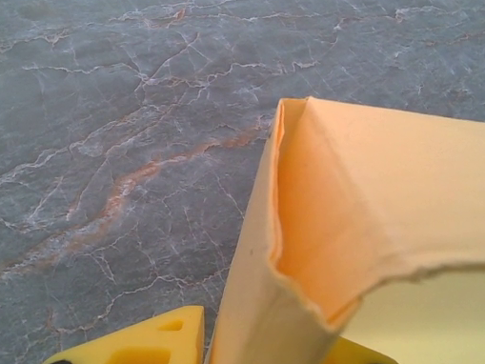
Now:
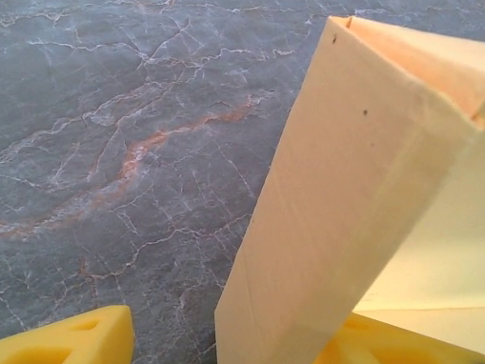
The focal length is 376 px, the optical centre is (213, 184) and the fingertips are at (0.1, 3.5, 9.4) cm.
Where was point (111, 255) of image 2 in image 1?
[82, 306]
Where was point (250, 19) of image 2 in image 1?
[268, 28]
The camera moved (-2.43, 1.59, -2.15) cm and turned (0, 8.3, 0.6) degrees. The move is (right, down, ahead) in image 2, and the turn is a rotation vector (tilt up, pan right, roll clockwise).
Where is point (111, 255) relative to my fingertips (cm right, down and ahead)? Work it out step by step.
Match in image 1: (82, 306)
Lens distortion: small
With the camera's turn undone = (82, 306) rotated by (0, -8.3, -0.6) degrees = (19, 316)
Disparity in x = 19 − 111 = -92 px
Pixels from centre = 19 − 213 = -194 px
Depth = (focal length × move right − pixels from centre × move ahead) ÷ disparity = (376 × (-2.43) − (-194) × (-2.15)) ÷ (-92) = (-913.68 − 417.1) ÷ (-92) = -1330.78 ÷ (-92) = 14.5 cm
Right of the camera = (x − centre x) × depth ÷ focal length = (111 − 213) × 14.5 ÷ 376 = -3.9 cm
Down from the camera = (y − centre y) × depth ÷ focal length = (255 − 184) × 14.5 ÷ 376 = 2.7 cm
Offset = (right, down, depth) − fingertips = (-3.9, 2.7, 14.5) − (0.1, 3.5, 9.4) = (-4.0, -0.8, 5.1) cm
If I closed now, would that point be between the fingertips? no
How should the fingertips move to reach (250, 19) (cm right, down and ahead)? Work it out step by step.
Match in image 1: (268, 28)
Lens distortion: small
With the camera's turn undone = (268, 28) rotated by (0, -8.3, -0.6) degrees = (212, 29)
Disparity in x = 212 − 250 = -38 px
Pixels from centre = 212 − 213 = -1 px
Depth = (focal length × move right − pixels from centre × move ahead) ÷ disparity = (376 × (-2.43) − (-1) × (-2.15)) ÷ (-38) = (-913.68 − 2.15) ÷ (-38) = -915.83 ÷ (-38) = 24.1 cm
Right of the camera = (x − centre x) × depth ÷ focal length = (250 − 213) × 24.1 ÷ 376 = 2.4 cm
Down from the camera = (y − centre y) × depth ÷ focal length = (19 − 184) × 24.1 ÷ 376 = -10.6 cm
Offset = (right, down, depth) − fingertips = (2.4, -10.6, 24.1) − (0.1, 3.5, 9.4) = (2.3, -14.1, 14.7) cm
If I closed now, would that point be between the fingertips? no
